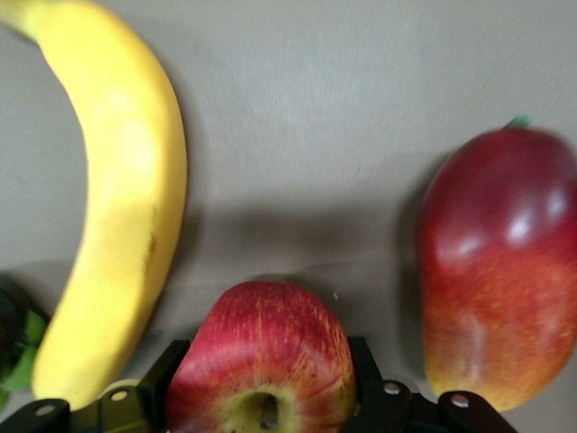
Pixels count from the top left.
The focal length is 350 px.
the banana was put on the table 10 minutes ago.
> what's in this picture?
a yellow banana, a red apple and a red-and-yellow mango-like fruit sit on a grey surface, with black gripper parts along the bottom edge and something dark and green at the left.
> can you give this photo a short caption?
a robot gripper reaches in among colourful fruit on a grey surface.
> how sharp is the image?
a bit soft and blurry
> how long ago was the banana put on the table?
it was put there 10 minutes ago.
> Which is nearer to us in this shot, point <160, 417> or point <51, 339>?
point <160, 417>
